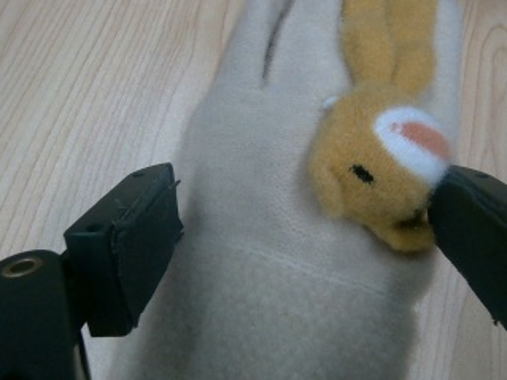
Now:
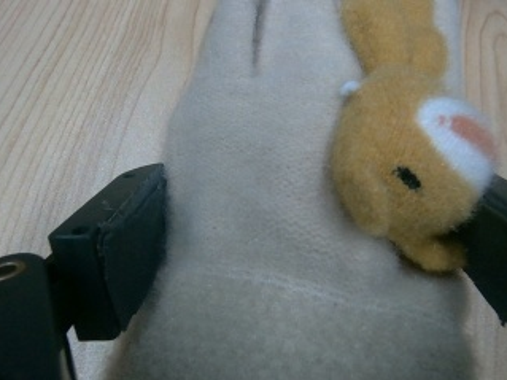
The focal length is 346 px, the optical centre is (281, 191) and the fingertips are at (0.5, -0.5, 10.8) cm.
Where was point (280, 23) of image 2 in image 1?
[289, 41]
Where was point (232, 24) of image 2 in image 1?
[249, 42]
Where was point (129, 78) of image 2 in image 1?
[165, 76]
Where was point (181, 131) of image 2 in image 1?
[199, 126]
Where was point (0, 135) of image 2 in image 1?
[58, 122]
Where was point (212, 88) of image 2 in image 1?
[227, 94]
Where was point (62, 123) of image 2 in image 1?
[109, 114]
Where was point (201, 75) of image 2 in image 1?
[220, 82]
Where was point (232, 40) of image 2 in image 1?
[248, 56]
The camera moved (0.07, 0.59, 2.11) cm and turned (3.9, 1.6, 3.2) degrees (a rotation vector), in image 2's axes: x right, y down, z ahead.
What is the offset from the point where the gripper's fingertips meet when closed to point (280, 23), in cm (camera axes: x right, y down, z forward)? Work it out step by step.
Match in image 1: (289, 41)
Lens distortion: small
Without the rotation = (289, 41) rotated by (-3.9, -1.6, -3.2) degrees = (272, 68)
Parallax in y = 68 − 23 = 45 px
Pixels from centre = 68 − 191 = -123 px
Depth = (focal length × move down − pixels from centre × move ahead) ÷ parallax = (346 × 0.59 − (-123) × 2.11) ÷ 45 = (204.14 − (-259.53)) ÷ 45 = 463.67 ÷ 45 = 10.3 cm
Right of the camera = (x − centre x) × depth ÷ focal length = (280 − 281) × 10.3 ÷ 346 = 0.0 cm
Down from the camera = (y − centre y) × depth ÷ focal length = (23 − 191) × 10.3 ÷ 346 = -5.0 cm
Offset = (right, down, depth) − fingertips = (0.0, -5.0, 10.3) − (0.5, -0.5, 10.8) = (-0.5, -4.5, -0.5) cm
Between the fingers? no
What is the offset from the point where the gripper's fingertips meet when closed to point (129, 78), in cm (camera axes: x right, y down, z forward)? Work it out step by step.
Match in image 1: (165, 76)
Lens distortion: small
Without the rotation = (165, 76) rotated by (-3.9, -1.6, -3.2) degrees = (151, 107)
Parallax in y = 107 − 78 = 29 px
Pixels from centre = 107 − 191 = -84 px
Depth = (focal length × move down − pixels from centre × move ahead) ÷ parallax = (346 × 0.59 − (-84) × 2.11) ÷ 29 = (204.14 − (-177.24)) ÷ 29 = 381.38 ÷ 29 = 13.2 cm
Right of the camera = (x − centre x) × depth ÷ focal length = (129 − 281) × 13.2 ÷ 346 = -5.8 cm
Down from the camera = (y − centre y) × depth ÷ focal length = (78 − 191) × 13.2 ÷ 346 = -4.3 cm
Offset = (right, down, depth) − fingertips = (-5.8, -4.3, 13.2) − (0.5, -0.5, 10.8) = (-6.3, -3.8, 2.4) cm
Between the fingers? no
